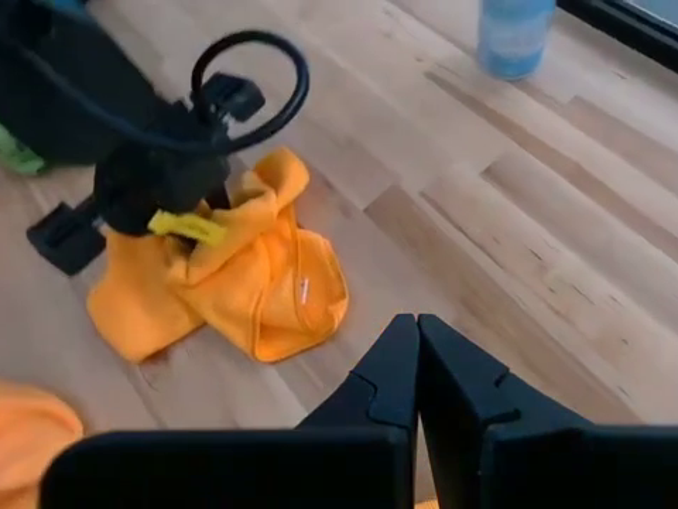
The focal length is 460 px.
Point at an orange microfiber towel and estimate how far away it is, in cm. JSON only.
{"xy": [257, 284], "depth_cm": 34.8}
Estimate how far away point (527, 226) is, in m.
0.355
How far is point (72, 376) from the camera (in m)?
0.369
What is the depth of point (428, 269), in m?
0.355
